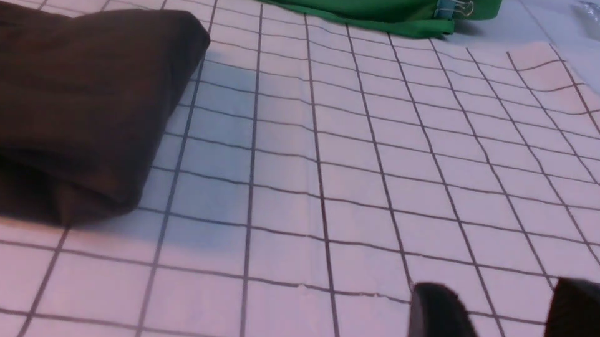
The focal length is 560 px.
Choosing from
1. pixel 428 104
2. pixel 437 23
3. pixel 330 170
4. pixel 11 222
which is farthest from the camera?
pixel 437 23

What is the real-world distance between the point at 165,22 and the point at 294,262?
7.68 inches

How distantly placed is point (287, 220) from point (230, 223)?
0.117 feet

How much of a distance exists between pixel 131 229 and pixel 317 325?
4.50 inches

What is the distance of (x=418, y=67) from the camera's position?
0.572 metres

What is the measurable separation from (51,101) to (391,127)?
264 millimetres

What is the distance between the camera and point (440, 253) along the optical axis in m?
0.353

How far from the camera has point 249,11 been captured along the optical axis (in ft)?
1.924

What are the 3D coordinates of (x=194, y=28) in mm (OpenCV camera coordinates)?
(-78, -103, 417)

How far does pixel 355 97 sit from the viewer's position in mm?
494

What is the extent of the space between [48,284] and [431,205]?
0.802ft

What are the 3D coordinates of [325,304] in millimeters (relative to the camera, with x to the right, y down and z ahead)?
(13, 72, 297)

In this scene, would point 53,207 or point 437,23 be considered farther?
point 437,23

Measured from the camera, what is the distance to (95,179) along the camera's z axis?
278 mm

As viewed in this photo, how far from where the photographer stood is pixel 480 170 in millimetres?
445

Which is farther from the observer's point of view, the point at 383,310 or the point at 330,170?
the point at 330,170

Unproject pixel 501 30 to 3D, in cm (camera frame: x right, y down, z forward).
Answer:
(25.1, -17.3, 71.4)

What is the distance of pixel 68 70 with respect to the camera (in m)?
0.337

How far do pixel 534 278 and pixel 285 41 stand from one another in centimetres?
31.5

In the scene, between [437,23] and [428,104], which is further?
[437,23]

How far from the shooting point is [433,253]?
35.1 cm

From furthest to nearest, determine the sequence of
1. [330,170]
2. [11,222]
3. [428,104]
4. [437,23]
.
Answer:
[437,23] → [428,104] → [330,170] → [11,222]

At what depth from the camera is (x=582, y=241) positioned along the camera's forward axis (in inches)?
15.66
